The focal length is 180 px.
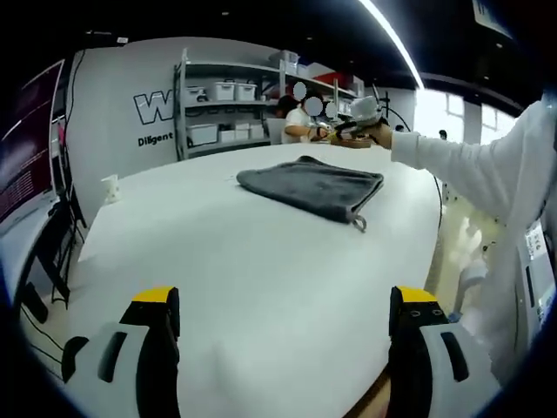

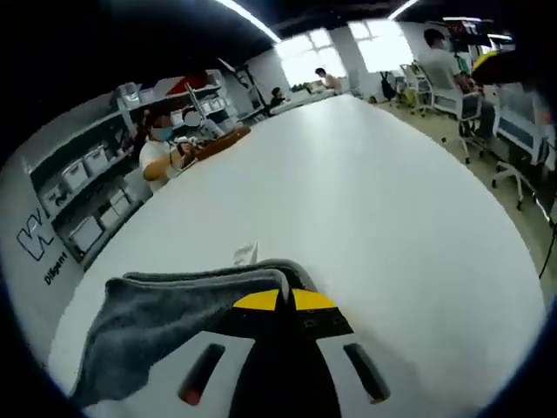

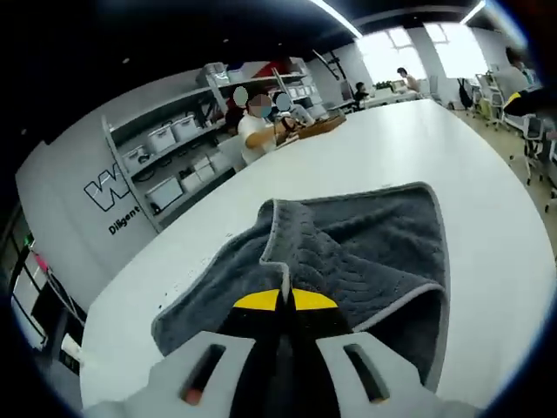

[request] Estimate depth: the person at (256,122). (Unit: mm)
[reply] 1437mm
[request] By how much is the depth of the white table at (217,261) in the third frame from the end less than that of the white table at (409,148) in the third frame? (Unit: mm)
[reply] 149mm
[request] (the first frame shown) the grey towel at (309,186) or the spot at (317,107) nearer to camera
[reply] the grey towel at (309,186)
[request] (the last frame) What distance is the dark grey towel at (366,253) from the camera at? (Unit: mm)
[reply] 195mm
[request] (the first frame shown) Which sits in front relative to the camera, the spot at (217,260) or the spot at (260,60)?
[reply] the spot at (217,260)
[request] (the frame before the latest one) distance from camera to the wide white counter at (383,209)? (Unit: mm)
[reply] 169mm
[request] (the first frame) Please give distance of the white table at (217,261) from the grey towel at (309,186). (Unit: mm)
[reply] 315mm
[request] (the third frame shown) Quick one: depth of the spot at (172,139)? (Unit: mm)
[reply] 1671mm
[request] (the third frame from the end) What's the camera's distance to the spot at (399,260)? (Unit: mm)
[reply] 224mm
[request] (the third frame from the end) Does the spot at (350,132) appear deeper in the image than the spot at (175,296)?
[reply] yes
